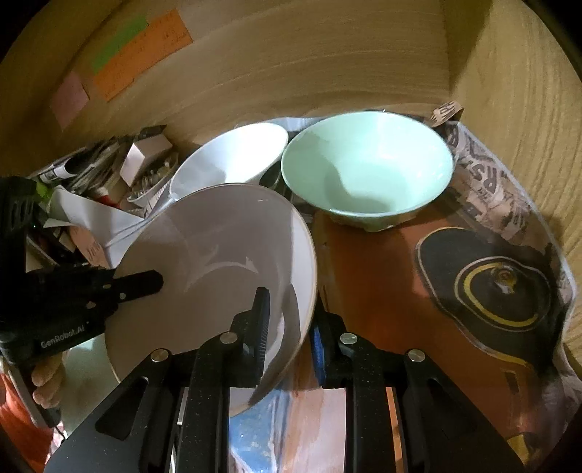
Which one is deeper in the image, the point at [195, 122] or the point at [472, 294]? point at [195, 122]
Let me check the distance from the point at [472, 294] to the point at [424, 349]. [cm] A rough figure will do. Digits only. 6
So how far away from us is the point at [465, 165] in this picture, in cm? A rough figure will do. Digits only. 18
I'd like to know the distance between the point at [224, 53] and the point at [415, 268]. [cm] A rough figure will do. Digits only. 31
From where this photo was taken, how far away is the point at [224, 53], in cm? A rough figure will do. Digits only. 20
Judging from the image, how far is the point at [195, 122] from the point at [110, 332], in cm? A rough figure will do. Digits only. 30
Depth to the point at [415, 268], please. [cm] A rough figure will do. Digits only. 14
